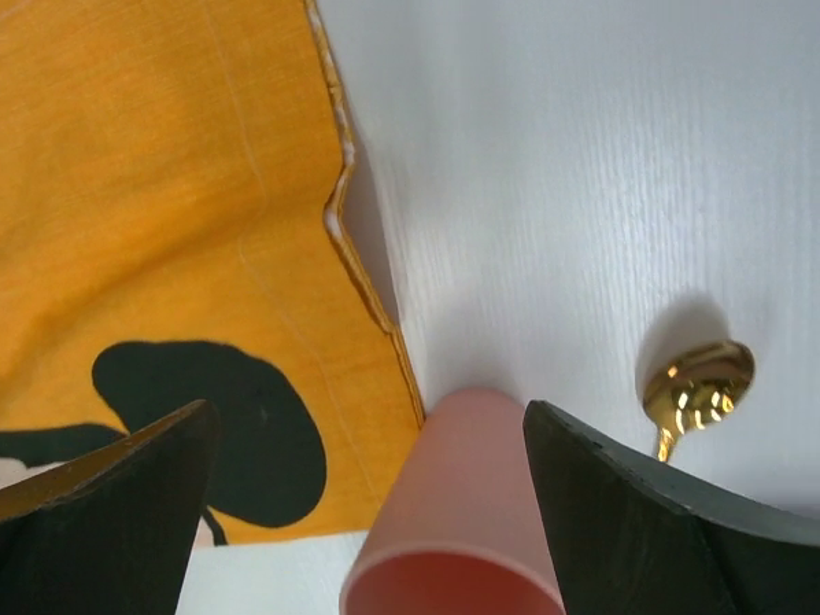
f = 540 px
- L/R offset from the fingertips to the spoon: 143 mm to the right
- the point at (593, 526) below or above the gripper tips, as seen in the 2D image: below
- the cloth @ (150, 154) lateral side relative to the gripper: left
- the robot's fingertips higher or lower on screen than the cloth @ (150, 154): lower
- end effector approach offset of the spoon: 53 mm
